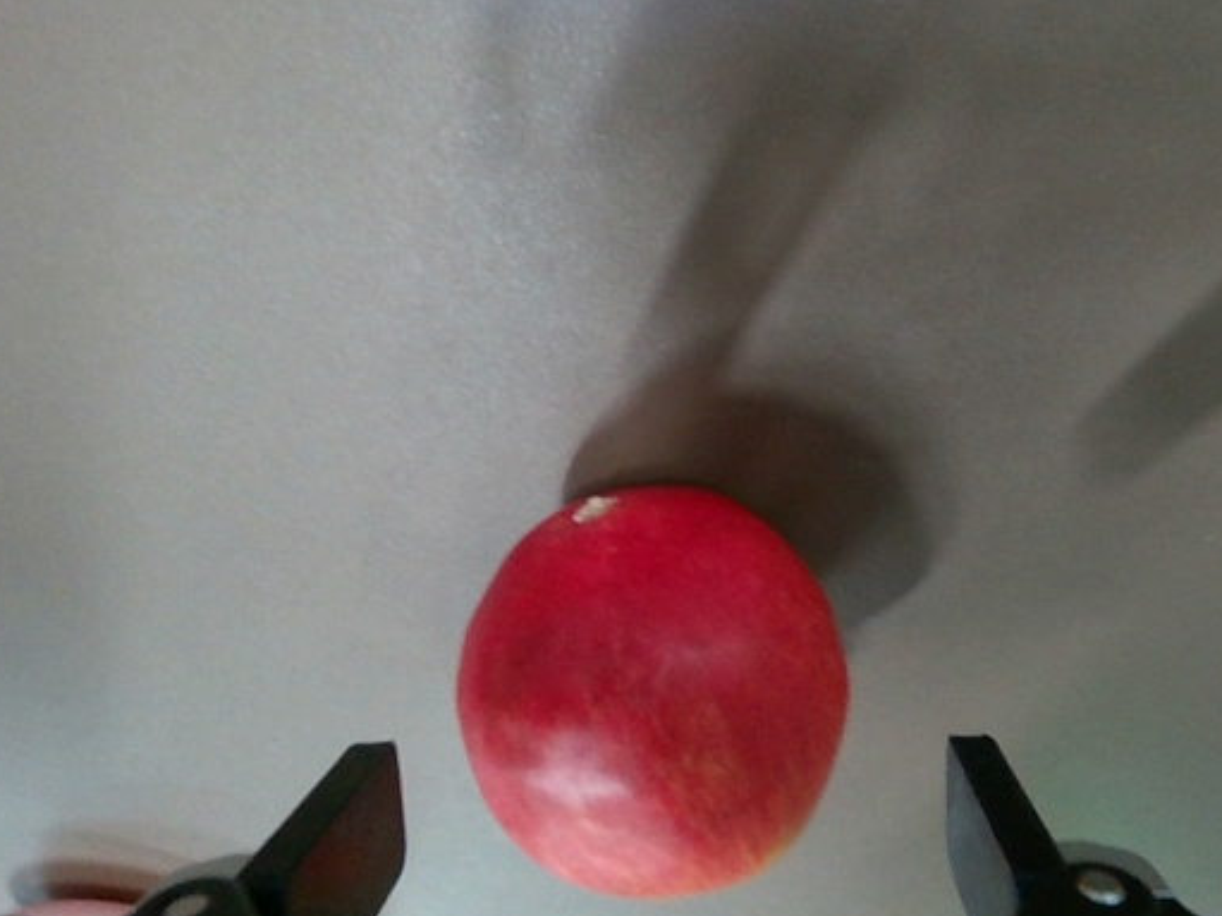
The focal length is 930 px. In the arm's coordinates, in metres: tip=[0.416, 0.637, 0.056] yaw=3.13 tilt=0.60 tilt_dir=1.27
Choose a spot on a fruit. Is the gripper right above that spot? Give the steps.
Fruit: pixel (654, 692)
Going straight down, the gripper lands at: (676, 756)
Error right in the image ≈ -0.002 m
Error up in the image ≈ 0.023 m
Image right, in the arm's axes = (cos(yaw), sin(yaw)) = (cos(3.13), sin(3.13)) = (-1.000, 0.012)
Image up, in the arm's axes = (-sin(yaw), cos(yaw)) = (-0.012, -1.000)
Move = error right × image right + error up × image up = -0.002 × (-1.000, 0.012) + 0.023 × (-0.012, -1.000) = (0.002, -0.023) m
New position = tip + move = (0.416, 0.637) + (0.002, -0.023) = (0.418, 0.614) m
Distance to move = √(0.002² + (-0.023)²) = 0.023 m
Lined up (within 0.02 m)? 0.023 ≥ 0.02, so no
